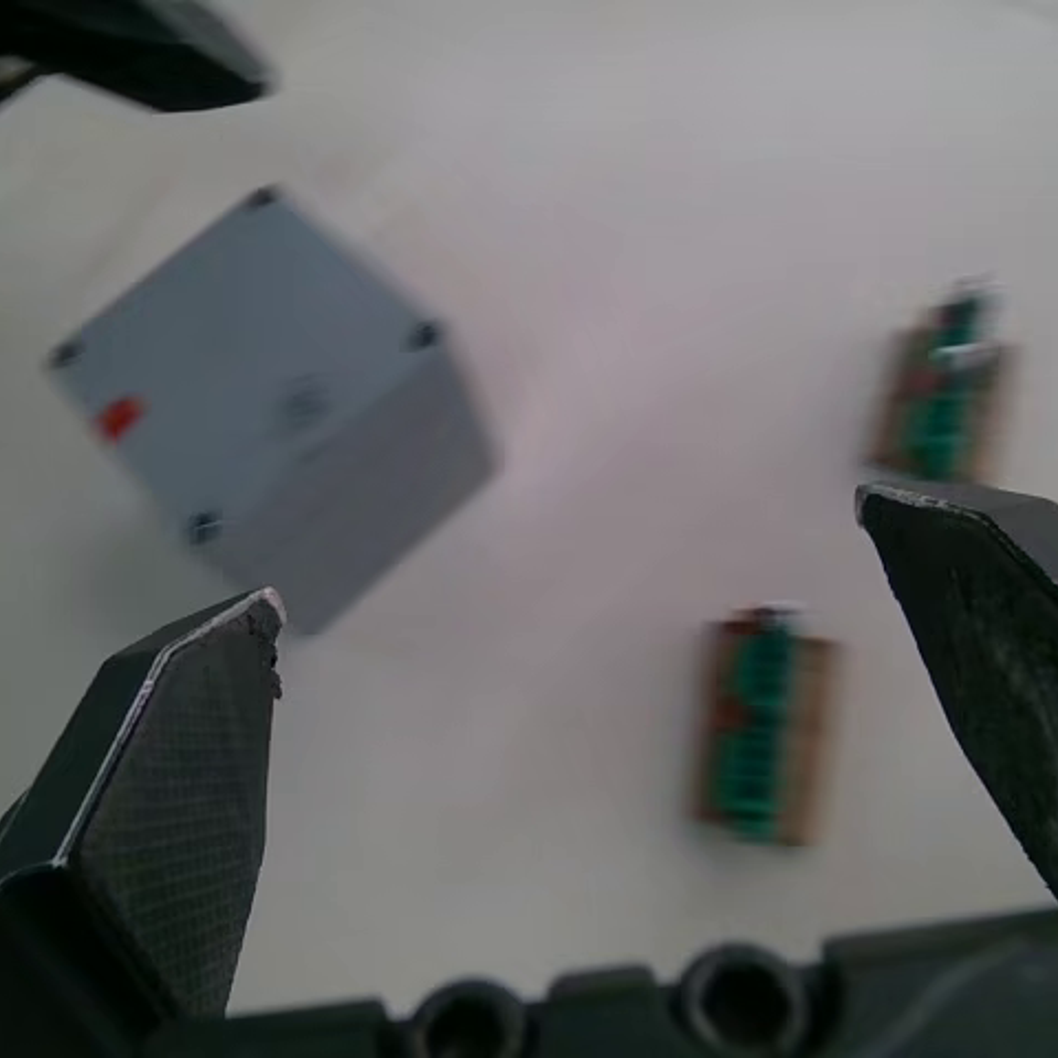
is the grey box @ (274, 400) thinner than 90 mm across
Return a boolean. True
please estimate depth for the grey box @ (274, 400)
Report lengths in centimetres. 17.4 cm.
